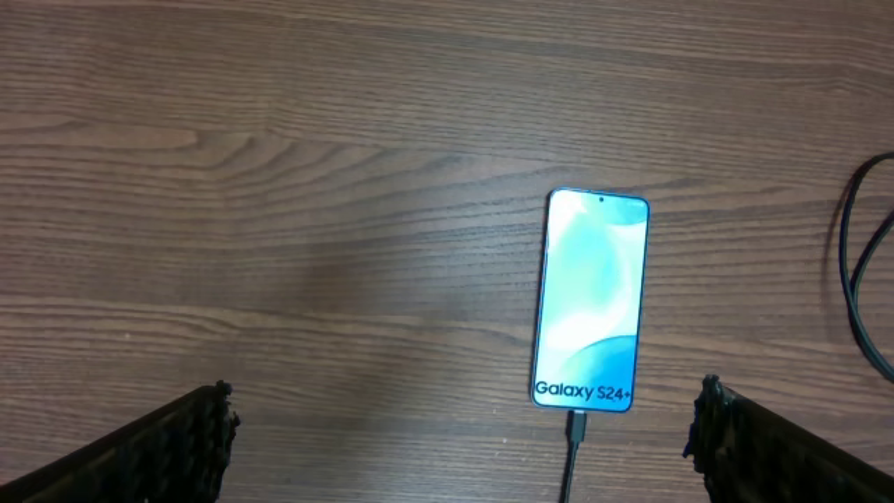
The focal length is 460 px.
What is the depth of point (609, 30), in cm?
34.4
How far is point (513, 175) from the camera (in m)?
0.334
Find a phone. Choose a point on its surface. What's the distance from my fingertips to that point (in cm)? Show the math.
Where the fingertips would meet: at (443, 413), depth ≈ 9.5 cm
Phone: at (597, 222), depth ≈ 32.9 cm
Ahead = object depth − fingertip depth = 32.9 − 9.5 = 23.4 cm
Right of the fingertips ≈ 10.9 cm
Down from the fingertips ≈ -5.5 cm
Straight-line distance = √(ahead² + right² + down²) = √(23.4² + 10.9² + (-5.5)²) = 26.4 cm
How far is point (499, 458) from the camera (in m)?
0.327
